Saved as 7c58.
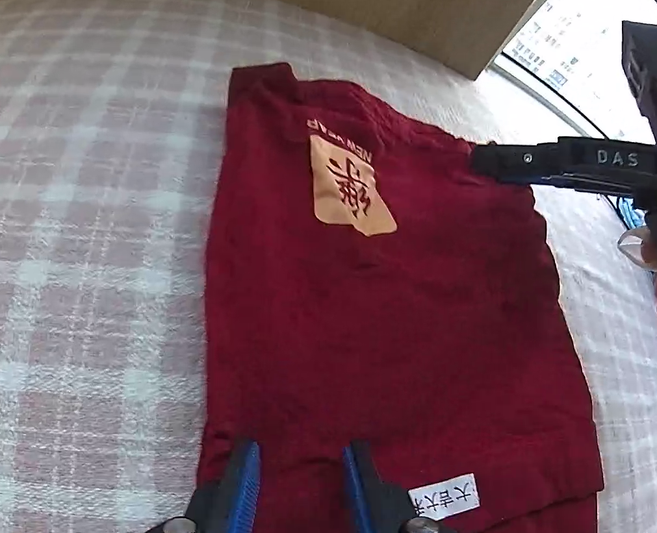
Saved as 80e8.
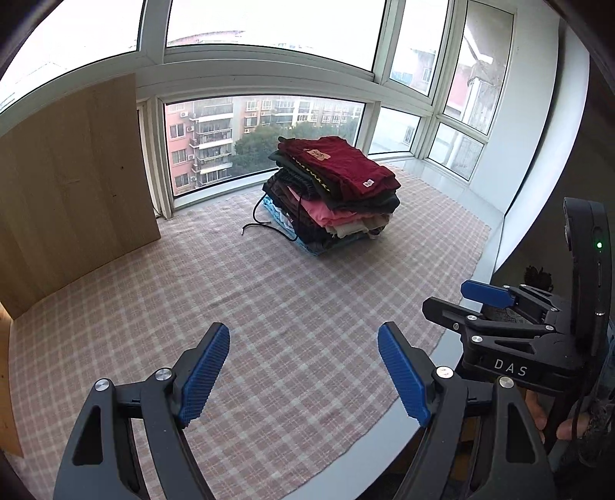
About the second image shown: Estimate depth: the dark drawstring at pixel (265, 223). It's about 60.3 centimetres away.
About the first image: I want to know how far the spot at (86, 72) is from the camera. Roughly 17.2 centimetres.
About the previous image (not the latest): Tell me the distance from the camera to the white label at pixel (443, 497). It's about 12.3 centimetres away.
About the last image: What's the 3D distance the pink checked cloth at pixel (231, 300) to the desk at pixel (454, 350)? They're about 47.0 centimetres apart.
